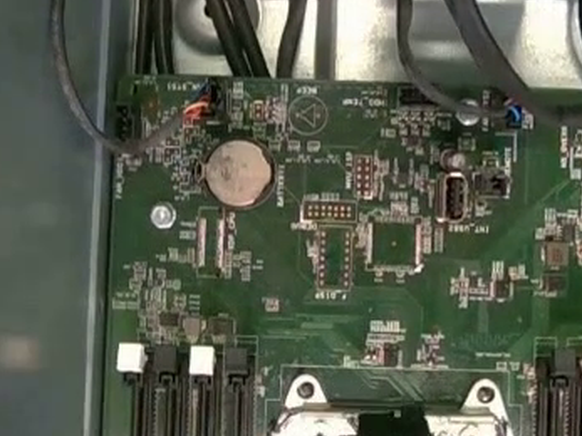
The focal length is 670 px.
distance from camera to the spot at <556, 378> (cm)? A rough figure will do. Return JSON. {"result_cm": 19}
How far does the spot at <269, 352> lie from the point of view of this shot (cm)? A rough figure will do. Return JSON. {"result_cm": 21}
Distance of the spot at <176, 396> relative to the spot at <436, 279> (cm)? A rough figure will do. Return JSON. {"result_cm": 9}
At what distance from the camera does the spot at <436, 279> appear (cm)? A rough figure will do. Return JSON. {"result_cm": 21}
